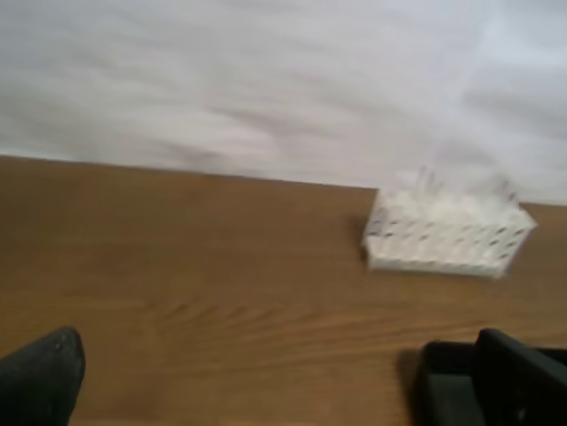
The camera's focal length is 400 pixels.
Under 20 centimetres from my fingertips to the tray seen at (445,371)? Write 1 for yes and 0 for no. 0
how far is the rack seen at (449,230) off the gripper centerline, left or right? 18.2 centimetres right
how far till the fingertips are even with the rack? 34.3 centimetres
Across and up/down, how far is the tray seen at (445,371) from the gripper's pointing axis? 15.2 centimetres right, then 24.0 centimetres down
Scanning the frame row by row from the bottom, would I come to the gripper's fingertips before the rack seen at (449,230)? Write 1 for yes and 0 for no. 1
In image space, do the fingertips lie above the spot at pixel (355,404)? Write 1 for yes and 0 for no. 1
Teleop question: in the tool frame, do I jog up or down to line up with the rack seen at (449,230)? down
